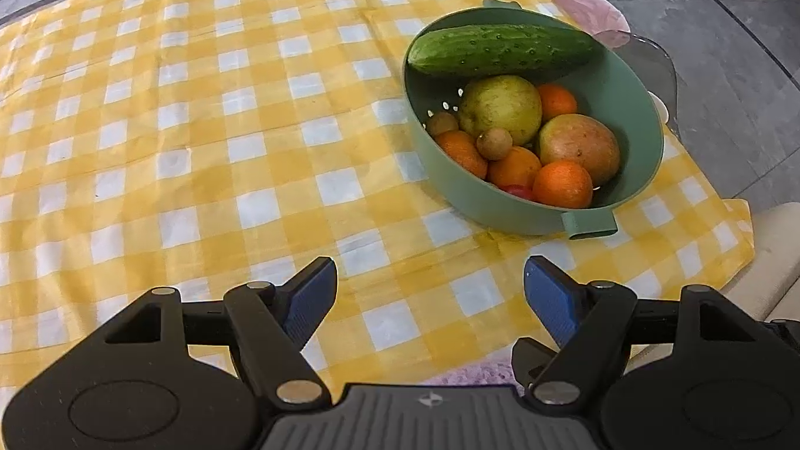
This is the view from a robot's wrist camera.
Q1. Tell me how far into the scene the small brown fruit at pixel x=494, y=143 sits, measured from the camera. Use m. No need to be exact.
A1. Close to 0.30 metres.

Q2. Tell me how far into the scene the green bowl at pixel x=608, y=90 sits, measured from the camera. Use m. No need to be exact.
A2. Close to 0.35 metres.

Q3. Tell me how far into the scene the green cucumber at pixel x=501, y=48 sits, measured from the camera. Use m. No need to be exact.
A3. Close to 0.30 metres.

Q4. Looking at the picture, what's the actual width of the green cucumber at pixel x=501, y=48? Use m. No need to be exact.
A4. Around 0.04 metres, I'd say.

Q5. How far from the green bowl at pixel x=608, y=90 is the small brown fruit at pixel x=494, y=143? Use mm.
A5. 126 millimetres

